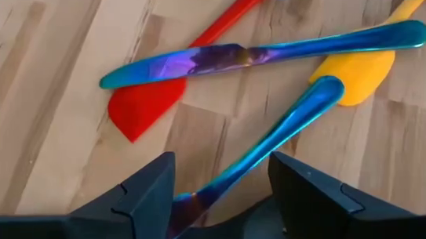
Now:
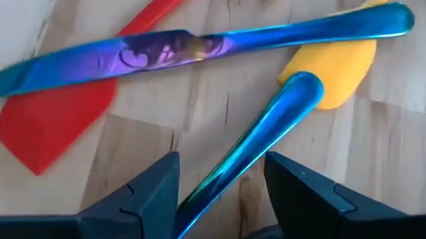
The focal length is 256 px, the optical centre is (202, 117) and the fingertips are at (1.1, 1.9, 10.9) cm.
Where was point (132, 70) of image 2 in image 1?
[196, 73]
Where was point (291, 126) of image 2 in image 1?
[315, 117]
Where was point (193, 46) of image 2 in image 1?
[243, 56]
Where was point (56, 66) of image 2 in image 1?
[144, 69]
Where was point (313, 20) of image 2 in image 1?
[340, 35]
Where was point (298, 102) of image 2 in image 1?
[322, 99]
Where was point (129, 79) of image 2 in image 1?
[196, 78]
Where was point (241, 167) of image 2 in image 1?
[268, 149]
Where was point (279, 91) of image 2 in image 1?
[308, 90]
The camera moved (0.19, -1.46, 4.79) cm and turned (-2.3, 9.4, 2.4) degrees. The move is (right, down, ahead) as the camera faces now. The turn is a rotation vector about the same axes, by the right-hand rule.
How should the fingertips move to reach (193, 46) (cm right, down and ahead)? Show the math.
Same point in image 1: (243, 56)
Lens distortion: small
With the camera's turn undone = (243, 56) rotated by (2.3, -9.4, -2.4) degrees = (198, 45)
Shift in x = 198 - 193 = 5 px, too small to triangulate
Estimated depth ≈ 13.3 cm
Right of the camera = (x - centre x) · depth / focal length = (193 - 202) · 13.3 / 256 = -0.5 cm
Down from the camera = (y - centre y) · depth / focal length = (46 - 117) · 13.3 / 256 = -3.7 cm
From the fingertips = (right, down, depth) - fingertips = (-0.5, -3.7, 13.3) - (1.1, 1.9, 10.9) = (-1.6, -5.6, 2.4) cm
Is that point where the fingertips would close? no
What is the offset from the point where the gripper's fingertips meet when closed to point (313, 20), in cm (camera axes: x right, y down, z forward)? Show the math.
Same point in image 1: (340, 35)
Lens distortion: small
With the camera's turn undone = (340, 35) rotated by (2.3, -9.4, -2.4) degrees = (288, 25)
Shift in x = 288 - 313 = -25 px
Pixels from centre = 288 - 202 = 86 px
Depth = (focal length · move right - pixels from centre · move ahead) / shift = (256 · 0.19 - 86 · 4.79) / (-25) = (48.64 - 411.94) / (-25) = -363.3 / (-25) = 14.5 cm
Right of the camera = (x - centre x) · depth / focal length = (313 - 202) · 14.5 / 256 = 6.3 cm
Down from the camera = (y - centre y) · depth / focal length = (20 - 117) · 14.5 / 256 = -5.5 cm
From the fingertips = (right, down, depth) - fingertips = (6.3, -5.5, 14.5) - (1.1, 1.9, 10.9) = (5.2, -7.4, 3.6) cm
Is that point where the fingertips would close? no
